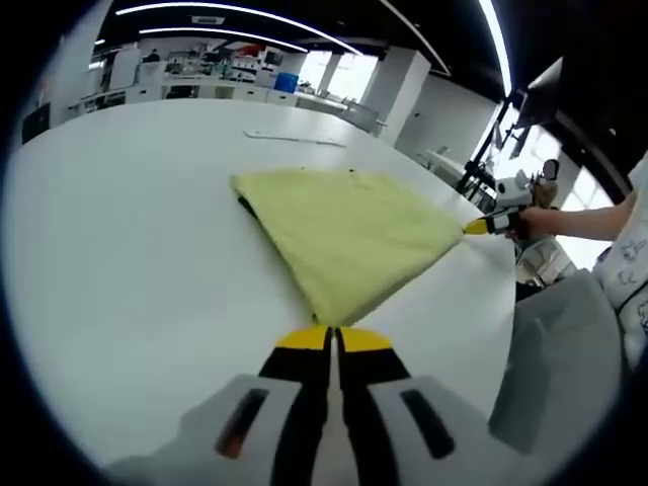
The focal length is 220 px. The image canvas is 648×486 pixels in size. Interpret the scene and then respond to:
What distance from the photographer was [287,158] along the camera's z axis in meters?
0.36

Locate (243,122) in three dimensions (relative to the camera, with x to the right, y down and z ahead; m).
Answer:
(-0.242, -0.316, 0.482)

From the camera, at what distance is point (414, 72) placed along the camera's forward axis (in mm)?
3206

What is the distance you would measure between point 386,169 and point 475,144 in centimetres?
475.0

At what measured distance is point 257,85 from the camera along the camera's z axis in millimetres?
2152

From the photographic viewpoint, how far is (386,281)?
196mm

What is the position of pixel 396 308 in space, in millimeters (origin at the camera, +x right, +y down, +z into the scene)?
(58, 63, 181)

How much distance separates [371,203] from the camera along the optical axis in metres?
0.31

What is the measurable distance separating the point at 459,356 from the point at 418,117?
556.3 centimetres

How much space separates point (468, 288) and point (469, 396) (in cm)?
15.9

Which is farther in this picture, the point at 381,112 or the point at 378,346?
the point at 381,112

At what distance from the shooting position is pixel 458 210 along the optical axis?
523mm

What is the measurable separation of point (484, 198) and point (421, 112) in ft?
12.63

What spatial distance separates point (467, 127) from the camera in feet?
11.94

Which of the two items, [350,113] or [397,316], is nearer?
[397,316]

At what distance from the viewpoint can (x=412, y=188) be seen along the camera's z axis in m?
0.48

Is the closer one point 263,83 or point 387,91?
point 263,83
